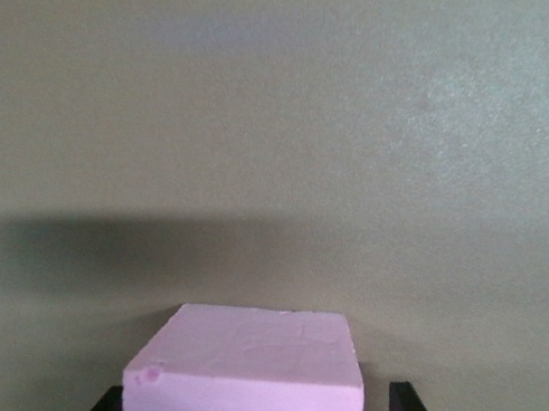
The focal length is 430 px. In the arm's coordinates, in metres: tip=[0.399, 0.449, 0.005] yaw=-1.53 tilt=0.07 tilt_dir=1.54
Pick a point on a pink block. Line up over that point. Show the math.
Pink block: pixel (243, 398)
Spot straight below the gripper: (263, 389)
Offset right in the image ≈ 0.002 m
Offset up in the image ≈ 0.023 m (measured in the arm's xy plane; from this camera angle, the point appears below the landing spot)
Image right, in the arm's axes = (cos(yaw), sin(yaw)) = (cos(-1.53), sin(-1.53)) = (0.041, -0.999)
Image up, in the arm's axes = (-sin(yaw), cos(yaw)) = (0.999, 0.041)
Move = offset right × image right + offset up × image up = 0.002 × (0.041, -0.999) + 0.023 × (0.999, 0.041) = (0.023, -0.001) m
Goal = tip + move = (0.399, 0.449) + (0.023, -0.001) = (0.422, 0.448) m
Distance to move = √(0.023² + (-0.001)²) = 0.023 m
Lined up before the move (within 0.02 m)? 0.023 ≥ 0.02, so no
